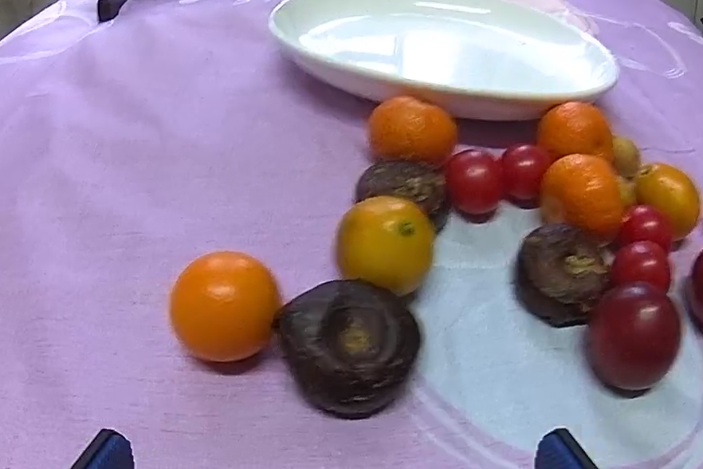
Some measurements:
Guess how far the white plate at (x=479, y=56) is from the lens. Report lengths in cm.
33.2cm

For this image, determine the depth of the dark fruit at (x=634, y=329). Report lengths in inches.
5.7in

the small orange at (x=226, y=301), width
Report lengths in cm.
3.5cm

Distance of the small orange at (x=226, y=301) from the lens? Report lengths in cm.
15.3cm

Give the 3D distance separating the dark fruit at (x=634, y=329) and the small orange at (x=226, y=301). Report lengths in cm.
13.7cm

